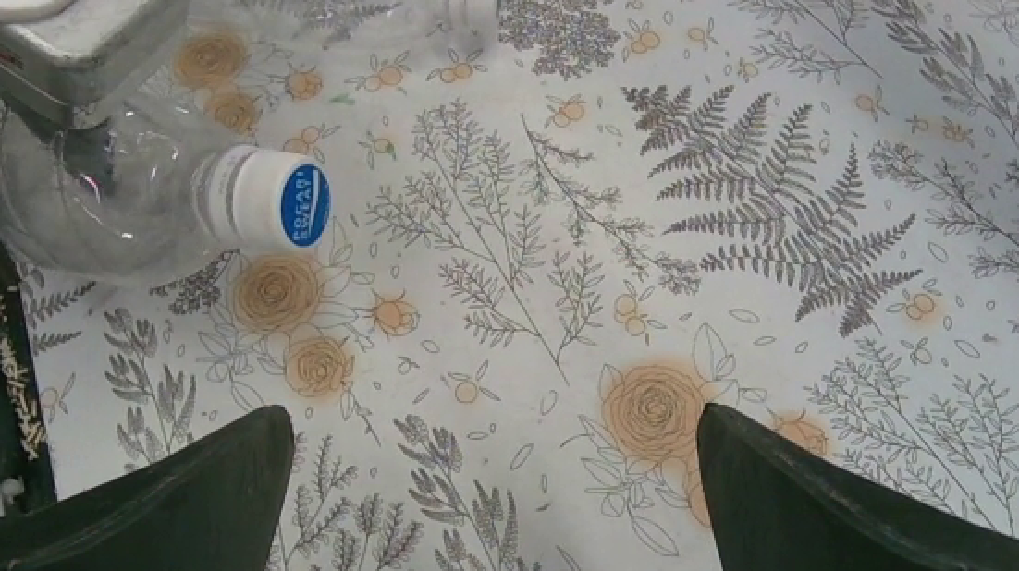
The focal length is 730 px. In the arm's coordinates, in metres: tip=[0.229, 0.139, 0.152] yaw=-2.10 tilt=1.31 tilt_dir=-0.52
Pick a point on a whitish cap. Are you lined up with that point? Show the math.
Whitish cap: pixel (263, 196)
Spot straight below the gripper: (509, 534)
Error right in the picture ~ -0.066 m
Error up in the picture ~ 0.073 m
Picture right, in the arm's axes = (cos(yaw), sin(yaw)) = (cos(-2.10), sin(-2.10)) = (-0.505, -0.863)
Picture up, in the arm's axes = (-sin(yaw), cos(yaw)) = (0.863, -0.505)
Move = error right * picture right + error up * picture up = -0.066 * (-0.505, -0.863) + 0.073 * (0.863, -0.505) = (0.096, 0.020) m
New position = tip + move = (0.229, 0.139) + (0.096, 0.020) = (0.325, 0.159) m
Distance to move = sqrt(0.096**2 + 0.020**2) = 0.098 m
Lined up (within 0.02 m)? 0.098 >= 0.02, so no
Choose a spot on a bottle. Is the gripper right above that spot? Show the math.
Bottle: pixel (135, 200)
Spot straight below the gripper: (509, 534)
Error right in the picture ~ -0.107 m
Error up in the picture ~ 0.078 m
Picture right, in the arm's axes = (cos(yaw), sin(yaw)) = (cos(-2.10), sin(-2.10)) = (-0.505, -0.863)
Picture up, in the arm's axes = (-sin(yaw), cos(yaw)) = (0.863, -0.505)
Move = error right * picture right + error up * picture up = -0.107 * (-0.505, -0.863) + 0.078 * (0.863, -0.505) = (0.121, 0.053) m
New position = tip + move = (0.229, 0.139) + (0.121, 0.053) = (0.350, 0.192) m
Distance to move = sqrt(0.121**2 + 0.053**2) = 0.132 m
Lined up (within 0.02 m)? 0.132 >= 0.02, so no
